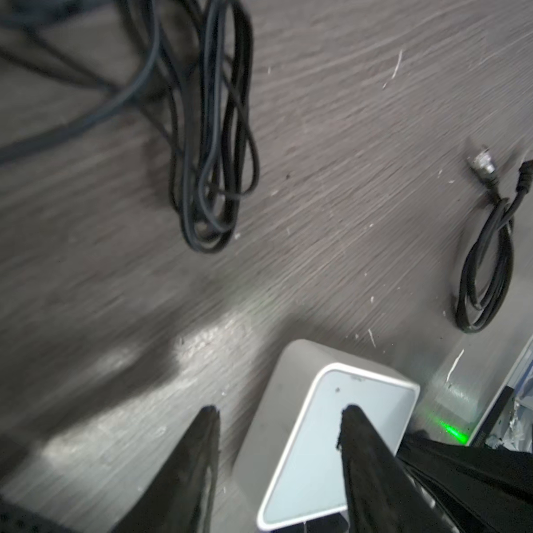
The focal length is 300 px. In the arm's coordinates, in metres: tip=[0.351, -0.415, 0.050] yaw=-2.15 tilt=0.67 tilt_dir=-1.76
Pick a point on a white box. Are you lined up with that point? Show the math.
White box: at (325, 439)
Spot straight below the gripper: (226, 375)
Offset right in the image ~ 0.036 m
Offset up in the image ~ -0.033 m
Image right, in the arm's axes = (cos(yaw), sin(yaw)) = (cos(-2.15), sin(-2.15)) = (-0.547, -0.837)
Image up, in the arm's axes = (-sin(yaw), cos(yaw)) = (0.837, -0.547)
Move = offset right * image right + offset up * image up = 0.036 * (-0.547, -0.837) + (-0.033) * (0.837, -0.547) = (-0.047, -0.012) m
Target = tip + move = (0.351, -0.415) + (-0.047, -0.012) = (0.304, -0.427) m
Length of the move = sqrt((-0.047)**2 + (-0.012)**2) = 0.049 m
Lined up (within 0.02 m)? 0.049 >= 0.02, so no
